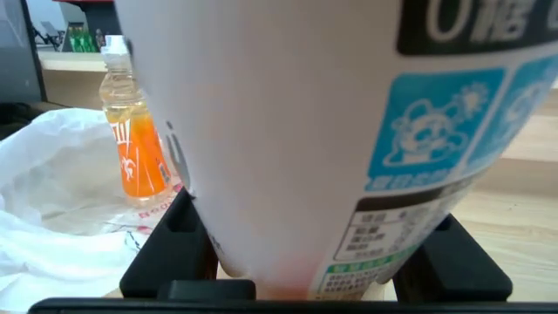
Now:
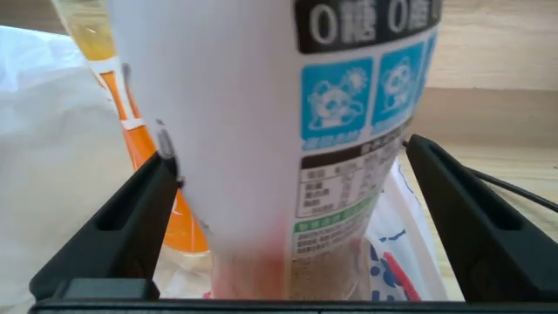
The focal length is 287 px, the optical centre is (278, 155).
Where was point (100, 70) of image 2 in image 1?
[112, 125]
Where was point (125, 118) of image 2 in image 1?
[118, 140]
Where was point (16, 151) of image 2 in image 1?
[76, 152]
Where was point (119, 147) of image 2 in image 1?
[116, 155]
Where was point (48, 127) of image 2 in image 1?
[90, 144]
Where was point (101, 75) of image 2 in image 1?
[112, 126]
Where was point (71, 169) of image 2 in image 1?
[95, 162]
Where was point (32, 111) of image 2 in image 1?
[86, 137]
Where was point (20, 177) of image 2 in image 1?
[75, 163]
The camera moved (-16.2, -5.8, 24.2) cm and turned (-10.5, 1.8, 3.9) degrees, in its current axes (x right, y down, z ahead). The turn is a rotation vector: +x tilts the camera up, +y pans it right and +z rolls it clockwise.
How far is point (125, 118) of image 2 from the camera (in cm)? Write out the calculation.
Same point in image 1: (118, 140)
Lens distortion: small
With the camera's turn undone = (118, 140) rotated by (10.5, -1.8, -3.9) degrees = (99, 97)
Parallax in x = 99 - 125 = -26 px
Pixels from centre = 99 - 278 = -179 px
Depth = (focal length × move right - pixels from centre × move ahead) / parallax = (287 × (-16.2) - (-179) × 24.2) / (-26) = (-4649.4 - (-4331.8)) / (-26) = -317.6 / (-26) = 12.2 cm
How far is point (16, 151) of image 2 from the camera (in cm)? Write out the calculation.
Same point in image 1: (76, 152)
Lens distortion: small
With the camera's turn undone = (76, 152) rotated by (10.5, -1.8, -3.9) degrees = (58, 113)
Parallax in x = 58 - 16 = 42 px
Pixels from centre = 58 - 278 = -220 px
Depth = (focal length × move right - pixels from centre × move ahead) / parallax = (287 × (-16.2) - (-220) × 24.2) / 42 = (-4649.4 - (-5324)) / 42 = 674.6 / 42 = 16.1 cm
